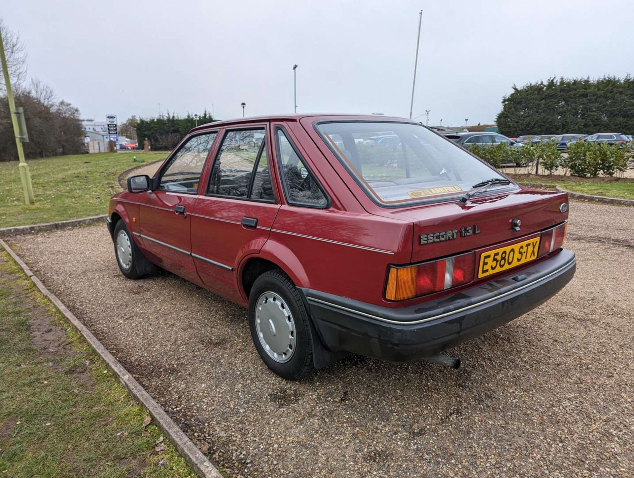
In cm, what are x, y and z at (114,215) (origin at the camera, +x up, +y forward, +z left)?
(29, 498, 249)

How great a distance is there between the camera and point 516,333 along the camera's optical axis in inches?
132

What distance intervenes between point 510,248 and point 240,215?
1.78 m

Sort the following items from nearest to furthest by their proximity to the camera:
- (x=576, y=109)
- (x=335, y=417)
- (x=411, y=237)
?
(x=411, y=237) < (x=335, y=417) < (x=576, y=109)

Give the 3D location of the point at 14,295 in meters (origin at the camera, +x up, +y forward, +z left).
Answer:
(-0.60, 4.37, 3.27)

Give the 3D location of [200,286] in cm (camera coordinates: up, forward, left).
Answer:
(-48, 404, 116)

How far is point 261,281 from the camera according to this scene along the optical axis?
2.72 metres

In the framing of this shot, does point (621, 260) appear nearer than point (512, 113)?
Yes

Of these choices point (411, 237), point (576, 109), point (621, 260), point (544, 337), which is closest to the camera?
point (411, 237)

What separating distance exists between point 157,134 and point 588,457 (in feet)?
164

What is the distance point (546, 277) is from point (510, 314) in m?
0.46

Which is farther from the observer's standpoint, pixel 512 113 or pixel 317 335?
pixel 512 113

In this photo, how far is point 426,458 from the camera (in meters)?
2.08

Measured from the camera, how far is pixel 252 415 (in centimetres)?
243

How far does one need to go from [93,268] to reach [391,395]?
4.49 m

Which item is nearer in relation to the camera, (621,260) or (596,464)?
(596,464)

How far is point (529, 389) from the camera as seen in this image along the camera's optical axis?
2.61 meters

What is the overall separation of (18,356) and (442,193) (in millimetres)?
3350

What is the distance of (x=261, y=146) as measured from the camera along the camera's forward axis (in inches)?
113

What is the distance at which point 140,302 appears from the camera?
4258 millimetres

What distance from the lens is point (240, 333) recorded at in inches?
137

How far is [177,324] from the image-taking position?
3719 millimetres

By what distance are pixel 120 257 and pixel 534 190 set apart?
14.9ft
